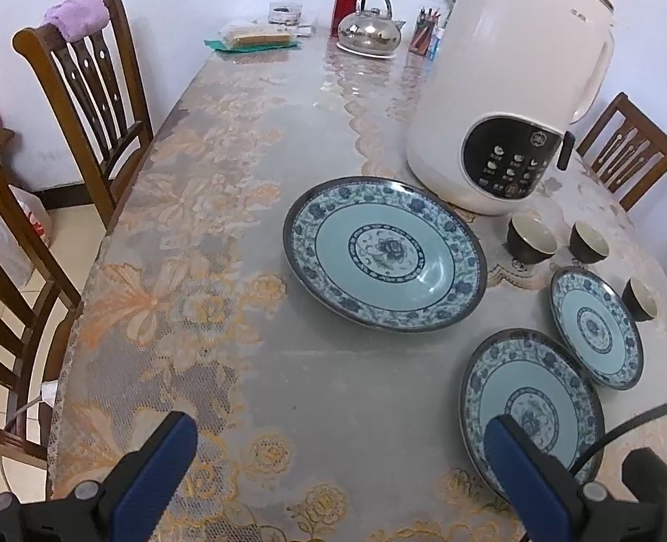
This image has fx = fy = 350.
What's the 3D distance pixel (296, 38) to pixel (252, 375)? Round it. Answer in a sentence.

It's about 89 cm.

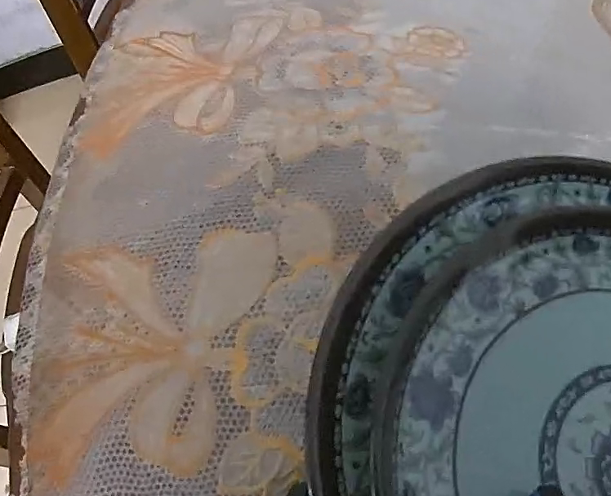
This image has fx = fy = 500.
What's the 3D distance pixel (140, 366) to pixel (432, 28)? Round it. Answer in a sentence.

It's about 19 cm.

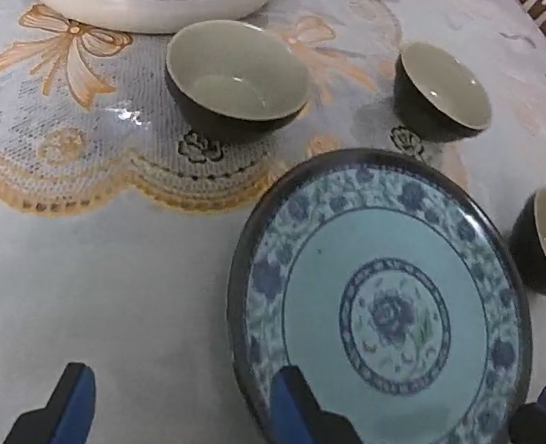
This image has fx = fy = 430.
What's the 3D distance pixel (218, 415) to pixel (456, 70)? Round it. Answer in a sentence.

It's about 21 cm.

